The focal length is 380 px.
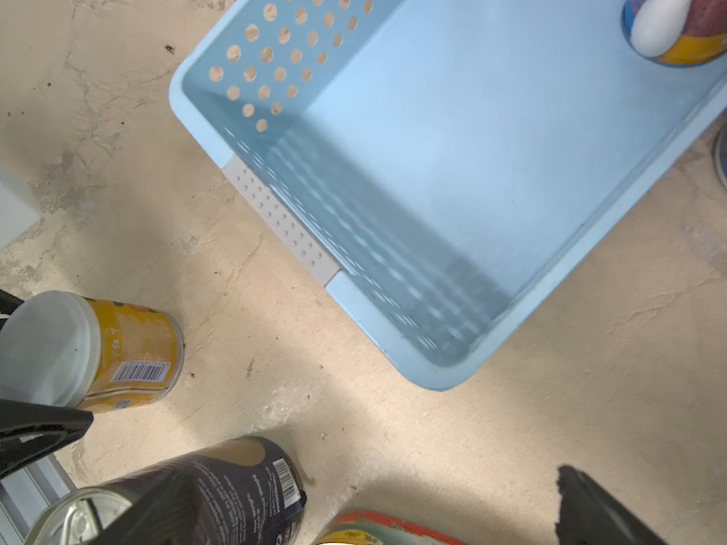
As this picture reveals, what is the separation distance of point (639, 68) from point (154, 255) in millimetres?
354

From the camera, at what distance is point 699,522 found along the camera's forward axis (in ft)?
0.583

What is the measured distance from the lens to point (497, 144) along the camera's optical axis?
0.243 metres

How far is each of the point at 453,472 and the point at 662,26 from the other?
9.91 inches

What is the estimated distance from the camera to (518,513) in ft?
0.653

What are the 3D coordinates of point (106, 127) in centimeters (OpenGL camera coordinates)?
(-22.4, 11.8, -34.2)

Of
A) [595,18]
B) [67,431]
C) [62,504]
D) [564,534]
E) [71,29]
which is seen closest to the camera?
[564,534]

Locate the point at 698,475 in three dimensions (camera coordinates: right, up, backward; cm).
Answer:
(16.8, -9.5, -18.2)

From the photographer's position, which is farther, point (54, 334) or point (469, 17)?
point (469, 17)

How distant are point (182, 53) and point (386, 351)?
0.322 metres

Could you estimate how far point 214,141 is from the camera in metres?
0.197

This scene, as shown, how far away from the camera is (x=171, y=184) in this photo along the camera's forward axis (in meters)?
0.310

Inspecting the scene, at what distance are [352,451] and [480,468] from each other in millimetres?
75

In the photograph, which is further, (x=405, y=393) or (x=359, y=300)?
(x=405, y=393)

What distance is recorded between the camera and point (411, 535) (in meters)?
0.198

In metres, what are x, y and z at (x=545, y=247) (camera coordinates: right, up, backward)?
(0.109, 0.013, -0.222)

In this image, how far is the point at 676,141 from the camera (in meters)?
0.139

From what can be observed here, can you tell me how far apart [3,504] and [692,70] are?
0.546 m

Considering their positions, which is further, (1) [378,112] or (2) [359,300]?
(1) [378,112]

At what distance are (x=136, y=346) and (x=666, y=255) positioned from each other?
12.33 inches

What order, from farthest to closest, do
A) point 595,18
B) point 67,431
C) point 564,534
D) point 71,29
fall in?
1. point 71,29
2. point 595,18
3. point 67,431
4. point 564,534

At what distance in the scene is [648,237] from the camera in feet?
0.688

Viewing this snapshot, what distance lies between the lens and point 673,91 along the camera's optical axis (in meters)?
0.221
